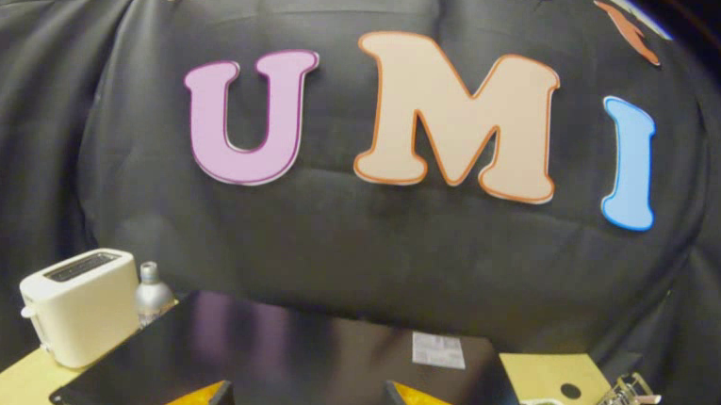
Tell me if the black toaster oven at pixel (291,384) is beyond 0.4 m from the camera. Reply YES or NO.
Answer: NO
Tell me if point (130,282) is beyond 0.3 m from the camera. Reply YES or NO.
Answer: YES
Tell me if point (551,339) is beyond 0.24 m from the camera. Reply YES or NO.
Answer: YES
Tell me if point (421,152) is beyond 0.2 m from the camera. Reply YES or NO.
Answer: YES
